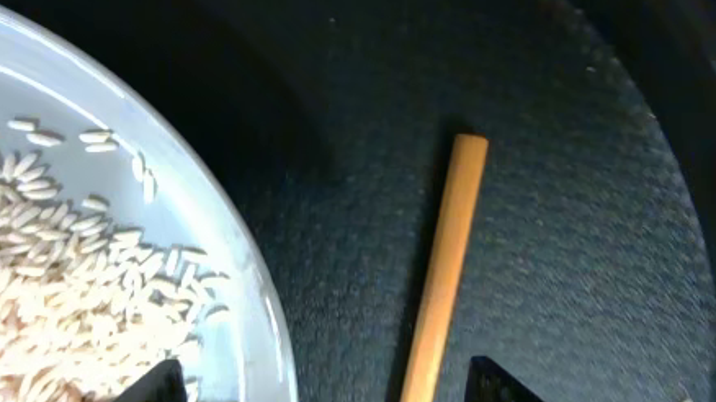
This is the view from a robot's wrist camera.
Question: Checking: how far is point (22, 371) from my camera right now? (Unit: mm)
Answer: 111 millimeters or so.

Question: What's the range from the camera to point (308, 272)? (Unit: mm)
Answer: Close to 133 millimeters.

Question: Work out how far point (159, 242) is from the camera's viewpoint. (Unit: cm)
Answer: Looks like 12 centimeters.

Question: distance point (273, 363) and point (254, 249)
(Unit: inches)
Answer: Around 1 inch.

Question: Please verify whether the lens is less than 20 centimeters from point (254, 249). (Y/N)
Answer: Y

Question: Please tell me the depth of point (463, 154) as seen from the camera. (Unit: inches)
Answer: That's 5 inches.

